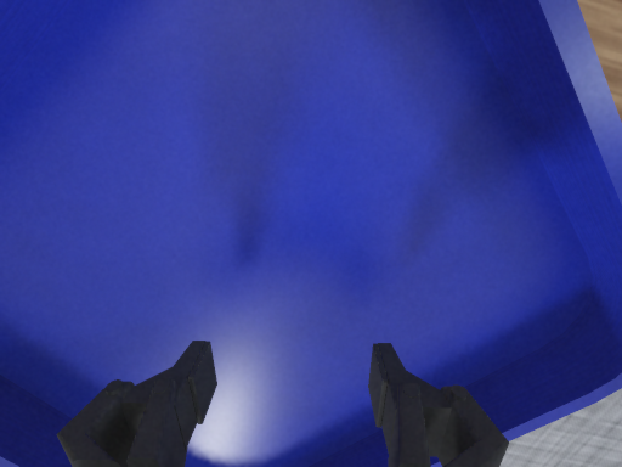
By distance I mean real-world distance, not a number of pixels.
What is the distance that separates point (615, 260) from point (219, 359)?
0.184 metres

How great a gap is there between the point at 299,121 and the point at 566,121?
8.7cm

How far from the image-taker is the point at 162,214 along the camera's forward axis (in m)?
0.119

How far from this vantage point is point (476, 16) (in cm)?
9.2

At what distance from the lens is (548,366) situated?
5.46 inches

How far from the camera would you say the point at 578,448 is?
0.596 feet

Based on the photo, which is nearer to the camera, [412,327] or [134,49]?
[134,49]

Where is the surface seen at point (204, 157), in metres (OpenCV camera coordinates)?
(-0.042, -0.030, 0.111)

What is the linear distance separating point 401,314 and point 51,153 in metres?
0.166

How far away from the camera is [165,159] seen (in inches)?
4.36

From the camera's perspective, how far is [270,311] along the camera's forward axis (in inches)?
5.42

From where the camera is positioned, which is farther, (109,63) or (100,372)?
(100,372)

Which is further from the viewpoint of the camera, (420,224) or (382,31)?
(420,224)

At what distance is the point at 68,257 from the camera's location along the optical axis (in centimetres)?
12.6

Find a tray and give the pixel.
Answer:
(304,214)

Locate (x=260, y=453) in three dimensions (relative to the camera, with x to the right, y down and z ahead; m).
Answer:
(-0.032, 0.139, 0.177)

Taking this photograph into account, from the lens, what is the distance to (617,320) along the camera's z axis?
123 mm

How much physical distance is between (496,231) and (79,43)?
0.579 ft
